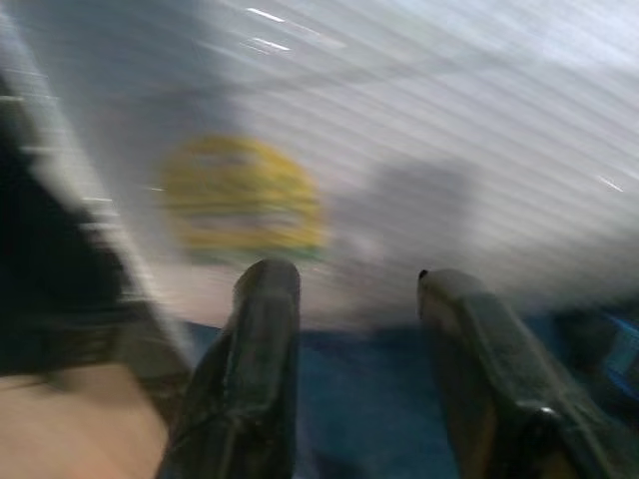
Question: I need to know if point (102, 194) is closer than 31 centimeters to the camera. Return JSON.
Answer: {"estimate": true}

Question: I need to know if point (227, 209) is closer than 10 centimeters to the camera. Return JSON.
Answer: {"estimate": false}

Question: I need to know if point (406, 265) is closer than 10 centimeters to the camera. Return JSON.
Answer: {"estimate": false}

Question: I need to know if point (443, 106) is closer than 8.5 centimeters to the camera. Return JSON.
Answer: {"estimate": false}

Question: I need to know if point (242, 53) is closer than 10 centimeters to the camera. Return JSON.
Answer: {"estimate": false}

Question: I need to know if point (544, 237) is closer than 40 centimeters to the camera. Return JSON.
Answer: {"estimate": true}

